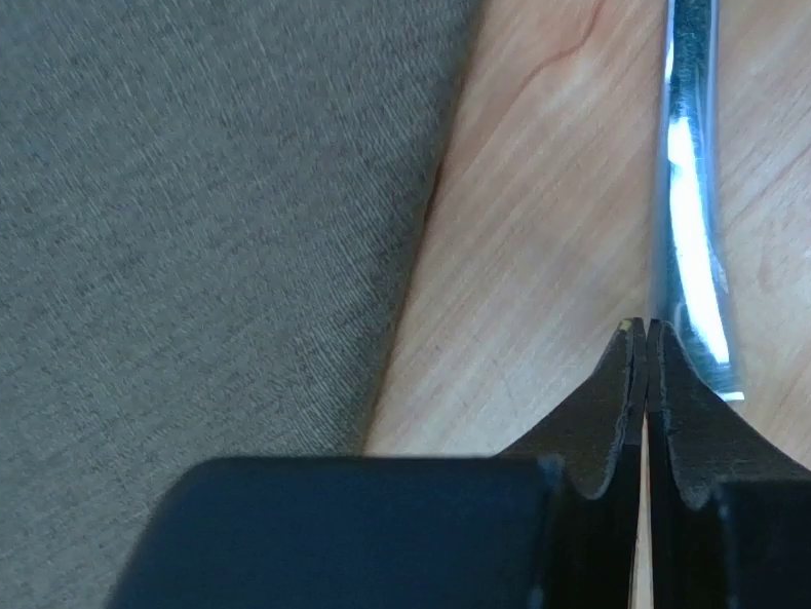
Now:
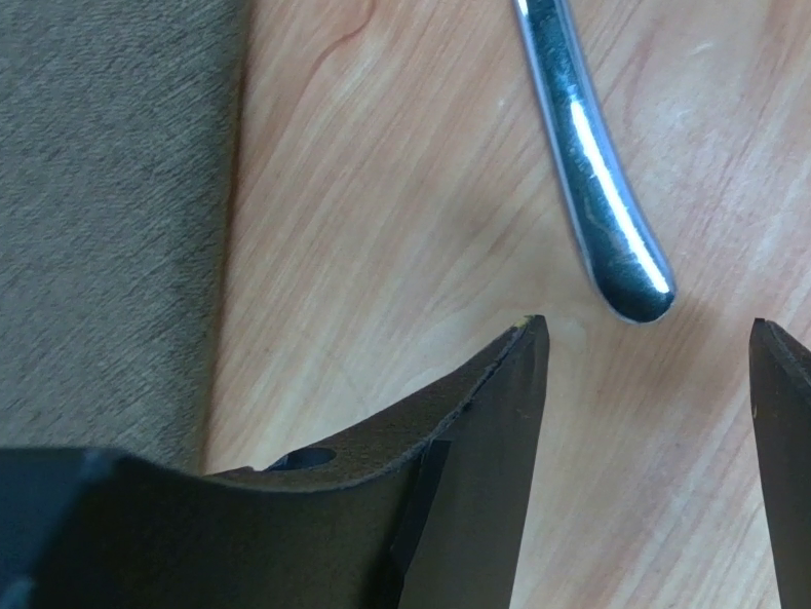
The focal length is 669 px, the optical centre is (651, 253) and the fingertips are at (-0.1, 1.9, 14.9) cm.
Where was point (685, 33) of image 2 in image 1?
out of view
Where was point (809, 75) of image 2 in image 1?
out of view
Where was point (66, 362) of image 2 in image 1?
[267, 331]
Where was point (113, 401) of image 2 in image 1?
[302, 376]
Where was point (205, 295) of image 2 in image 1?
[395, 288]
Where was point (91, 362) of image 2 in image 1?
[289, 335]
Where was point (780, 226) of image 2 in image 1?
out of view
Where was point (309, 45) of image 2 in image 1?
[525, 58]
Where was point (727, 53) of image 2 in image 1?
out of view
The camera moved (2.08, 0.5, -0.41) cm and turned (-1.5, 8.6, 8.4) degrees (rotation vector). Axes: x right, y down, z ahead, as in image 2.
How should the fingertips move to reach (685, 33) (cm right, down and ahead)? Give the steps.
Match in image 1: out of view, so can't triangulate
Depth by eye ≈ 16.8 cm
Right of the camera = (x - centre x) × depth / focal length = (685 - 651) × 16.8 / 669 = 0.9 cm
Down from the camera = (y - centre y) × depth / focal length = (33 - 253) × 16.8 / 669 = -5.5 cm
From the fingertips = (right, down, depth) - fingertips = (0.9, -5.5, 16.8) - (-0.1, 1.9, 14.9) = (1.0, -7.4, 1.9) cm
Is that point where the fingertips would close? no
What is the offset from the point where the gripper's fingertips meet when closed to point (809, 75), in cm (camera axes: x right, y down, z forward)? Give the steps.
Match in image 1: out of view, so can't triangulate
Depth by eye ≈ 17.3 cm
Right of the camera = (x - centre x) × depth / focal length = (809 - 651) × 17.3 / 669 = 4.1 cm
Down from the camera = (y - centre y) × depth / focal length = (75 - 253) × 17.3 / 669 = -4.6 cm
From the fingertips = (right, down, depth) - fingertips = (4.1, -4.6, 17.3) - (-0.1, 1.9, 14.9) = (4.2, -6.5, 2.4) cm
Is that point where the fingertips would close? no
